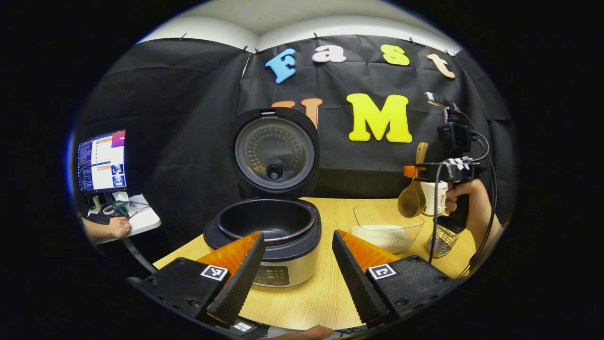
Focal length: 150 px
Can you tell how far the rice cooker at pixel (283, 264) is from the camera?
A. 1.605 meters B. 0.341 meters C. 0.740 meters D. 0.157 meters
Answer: D
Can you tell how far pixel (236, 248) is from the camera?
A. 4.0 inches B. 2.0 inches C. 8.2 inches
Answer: A
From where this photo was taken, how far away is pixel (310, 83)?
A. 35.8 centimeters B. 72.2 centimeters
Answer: B
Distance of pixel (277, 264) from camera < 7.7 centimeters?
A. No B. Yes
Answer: A
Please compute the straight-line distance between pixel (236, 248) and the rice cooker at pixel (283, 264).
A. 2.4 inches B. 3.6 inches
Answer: B
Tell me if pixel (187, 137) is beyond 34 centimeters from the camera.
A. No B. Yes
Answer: B
